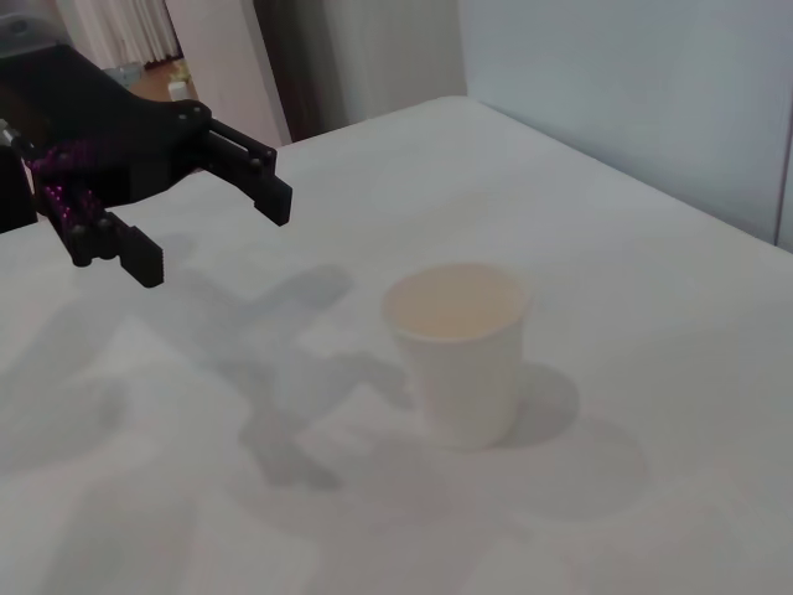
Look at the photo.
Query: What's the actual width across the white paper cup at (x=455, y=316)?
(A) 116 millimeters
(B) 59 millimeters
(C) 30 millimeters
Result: B
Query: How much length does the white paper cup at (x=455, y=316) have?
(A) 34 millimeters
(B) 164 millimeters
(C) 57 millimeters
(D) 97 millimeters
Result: D
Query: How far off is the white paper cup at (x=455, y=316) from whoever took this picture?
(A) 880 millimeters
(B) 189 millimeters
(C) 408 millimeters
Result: C
